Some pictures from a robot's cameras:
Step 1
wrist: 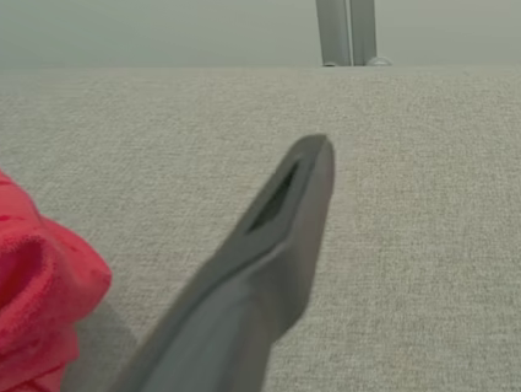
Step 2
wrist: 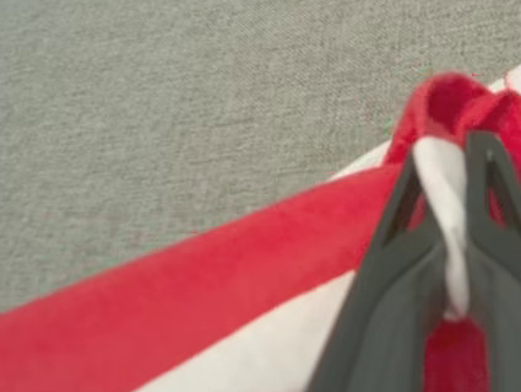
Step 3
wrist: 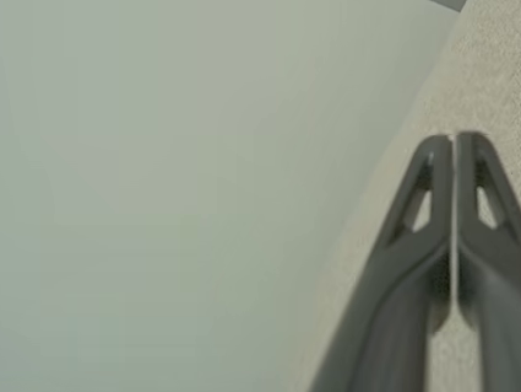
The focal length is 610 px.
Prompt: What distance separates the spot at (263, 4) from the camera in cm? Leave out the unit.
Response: 74.6

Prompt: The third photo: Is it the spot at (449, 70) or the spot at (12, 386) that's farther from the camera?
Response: spot at (12, 386)

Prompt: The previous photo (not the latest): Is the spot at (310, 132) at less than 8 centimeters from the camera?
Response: Nope.

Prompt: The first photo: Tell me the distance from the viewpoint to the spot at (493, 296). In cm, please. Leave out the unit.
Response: 26.2

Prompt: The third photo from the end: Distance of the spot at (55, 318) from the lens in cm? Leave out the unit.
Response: 21.9

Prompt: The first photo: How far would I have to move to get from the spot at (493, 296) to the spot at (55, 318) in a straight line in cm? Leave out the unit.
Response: 16.9

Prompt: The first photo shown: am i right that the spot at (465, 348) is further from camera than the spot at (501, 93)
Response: Nope.

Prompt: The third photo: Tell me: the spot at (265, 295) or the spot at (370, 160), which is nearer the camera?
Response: spot at (370, 160)

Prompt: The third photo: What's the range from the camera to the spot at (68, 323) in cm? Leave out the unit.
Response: 113.1

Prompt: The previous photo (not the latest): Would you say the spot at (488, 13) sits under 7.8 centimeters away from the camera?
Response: Nope.

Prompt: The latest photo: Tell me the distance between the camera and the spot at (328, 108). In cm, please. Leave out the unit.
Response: 82.5

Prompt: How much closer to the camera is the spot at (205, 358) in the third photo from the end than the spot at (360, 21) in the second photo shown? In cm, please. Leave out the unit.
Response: 8.7

